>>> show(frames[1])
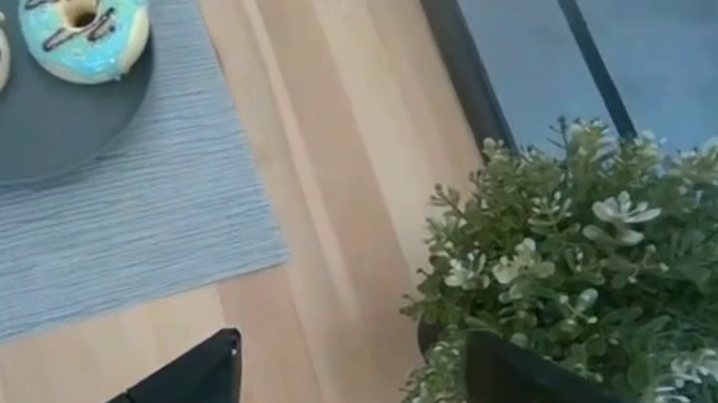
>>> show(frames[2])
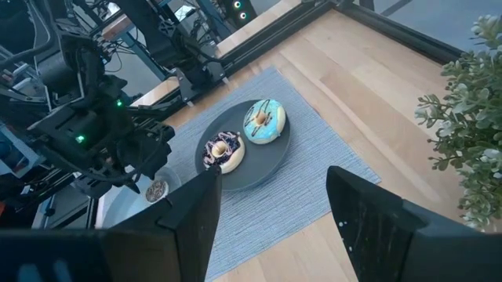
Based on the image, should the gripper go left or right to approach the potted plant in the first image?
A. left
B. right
B
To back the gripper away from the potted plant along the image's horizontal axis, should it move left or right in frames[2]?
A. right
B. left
B
